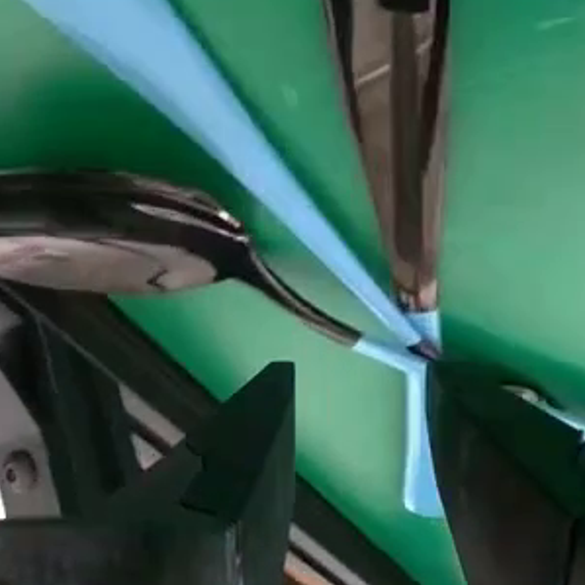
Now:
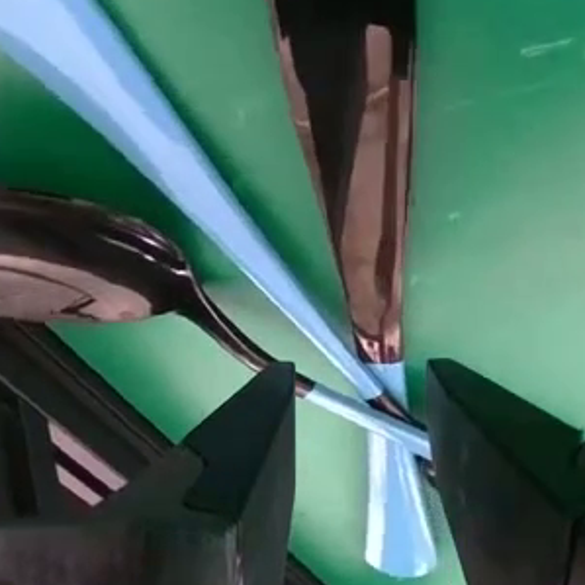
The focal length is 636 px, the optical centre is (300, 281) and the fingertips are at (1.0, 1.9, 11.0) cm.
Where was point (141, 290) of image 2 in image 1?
[205, 259]
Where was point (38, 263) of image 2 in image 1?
[115, 240]
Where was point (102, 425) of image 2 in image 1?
[159, 386]
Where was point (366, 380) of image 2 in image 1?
[406, 329]
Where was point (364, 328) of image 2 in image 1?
[403, 283]
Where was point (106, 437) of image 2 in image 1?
[164, 396]
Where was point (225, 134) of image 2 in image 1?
[278, 112]
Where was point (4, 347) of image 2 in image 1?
[73, 321]
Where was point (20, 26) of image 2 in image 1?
[96, 25]
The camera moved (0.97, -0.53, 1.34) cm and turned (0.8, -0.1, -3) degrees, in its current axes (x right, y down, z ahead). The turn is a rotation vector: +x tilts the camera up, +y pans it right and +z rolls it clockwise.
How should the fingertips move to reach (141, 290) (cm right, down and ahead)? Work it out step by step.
Same point in image 1: (205, 259)
Lens distortion: small
Without the rotation = (205, 259) rotated by (-0.8, 0.1, 3) degrees = (207, 263)
Shift in x = 207 - 141 = 66 px
Pixels from centre = 207 - 300 = -93 px
Depth = (focal length * move right - pixels from centre * move ahead) / shift = (636 * 0.97 - (-93) * 1.34) / 66 = (616.92 - (-124.62)) / 66 = 741.54 / 66 = 11.2 cm
Right of the camera = (x - centre x) * depth / focal length = (141 - 300) * 11.2 / 636 = -2.8 cm
Down from the camera = (y - centre y) * depth / focal length = (290 - 281) * 11.2 / 636 = 0.2 cm
Offset = (right, down, depth) - fingertips = (-2.8, 0.2, 11.2) - (1.0, 1.9, 11.0) = (-3.8, -1.7, 0.2) cm
Would the fingertips close on that exact spot? maybe
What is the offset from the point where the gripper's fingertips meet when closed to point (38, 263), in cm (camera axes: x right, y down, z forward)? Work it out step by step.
Same point in image 1: (115, 240)
Lens distortion: small
Without the rotation = (115, 240) rotated by (-0.8, 0.1, 3) degrees = (119, 239)
Shift in x = 119 - 38 = 81 px
Pixels from centre = 119 - 300 = -181 px
Depth = (focal length * move right - pixels from centre * move ahead) / shift = (636 * 0.97 - (-181) * 1.34) / 81 = (616.92 - (-242.54)) / 81 = 859.46 / 81 = 10.6 cm
Right of the camera = (x - centre x) * depth / focal length = (38 - 300) * 10.6 / 636 = -4.4 cm
Down from the camera = (y - centre y) * depth / focal length = (263 - 281) * 10.6 / 636 = -0.3 cm
Offset = (right, down, depth) - fingertips = (-4.4, -0.3, 10.6) - (1.0, 1.9, 11.0) = (-5.4, -2.2, -0.4) cm
Would the fingertips close on that exact spot? no
